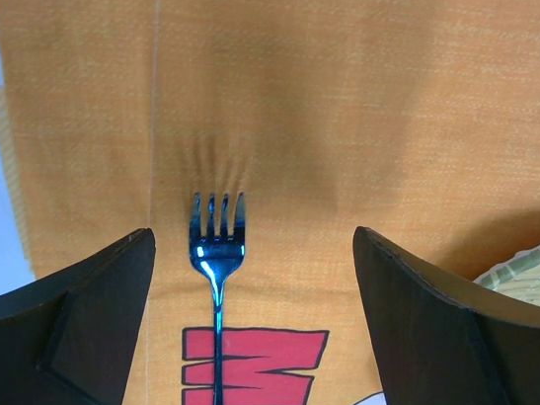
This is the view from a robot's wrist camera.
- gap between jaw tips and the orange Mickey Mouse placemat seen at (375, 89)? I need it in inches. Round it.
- My estimate: 3in.
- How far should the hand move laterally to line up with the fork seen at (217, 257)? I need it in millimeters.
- 15mm left, approximately.
